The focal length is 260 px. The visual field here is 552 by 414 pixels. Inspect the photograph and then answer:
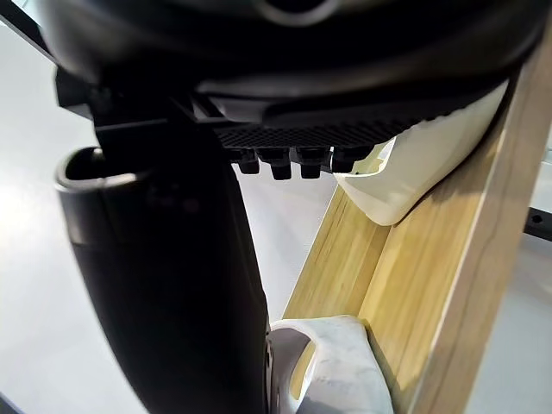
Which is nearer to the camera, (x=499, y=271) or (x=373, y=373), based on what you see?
(x=499, y=271)

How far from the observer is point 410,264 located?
14.0cm

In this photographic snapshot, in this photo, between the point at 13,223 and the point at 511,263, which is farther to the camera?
the point at 13,223

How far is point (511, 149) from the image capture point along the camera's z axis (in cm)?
8.9

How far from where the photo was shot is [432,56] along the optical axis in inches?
1.77

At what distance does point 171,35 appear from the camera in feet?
0.14

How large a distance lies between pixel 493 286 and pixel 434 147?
0.06m

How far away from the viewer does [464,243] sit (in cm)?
9.2

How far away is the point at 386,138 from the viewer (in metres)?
0.07

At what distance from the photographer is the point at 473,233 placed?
3.52 inches

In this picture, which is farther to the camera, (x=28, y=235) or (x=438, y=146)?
(x=28, y=235)

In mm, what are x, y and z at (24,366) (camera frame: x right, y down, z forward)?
(-432, 259, 424)

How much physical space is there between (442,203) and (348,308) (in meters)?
0.15

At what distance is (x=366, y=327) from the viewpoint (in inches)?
6.84

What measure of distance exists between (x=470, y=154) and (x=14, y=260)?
2.130 feet

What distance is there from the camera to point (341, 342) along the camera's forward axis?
0.14 metres

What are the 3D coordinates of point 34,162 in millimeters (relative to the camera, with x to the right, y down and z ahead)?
(-445, -90, 463)

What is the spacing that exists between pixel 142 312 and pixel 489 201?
0.352 feet

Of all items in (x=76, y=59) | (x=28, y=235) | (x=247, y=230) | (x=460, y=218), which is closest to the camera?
(x=76, y=59)

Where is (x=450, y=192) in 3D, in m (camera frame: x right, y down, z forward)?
(0.077, -0.009, 0.118)

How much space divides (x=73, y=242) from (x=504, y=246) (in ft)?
0.40

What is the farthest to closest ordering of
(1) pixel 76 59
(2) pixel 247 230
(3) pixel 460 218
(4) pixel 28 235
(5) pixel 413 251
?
(4) pixel 28 235 > (5) pixel 413 251 > (3) pixel 460 218 > (2) pixel 247 230 > (1) pixel 76 59
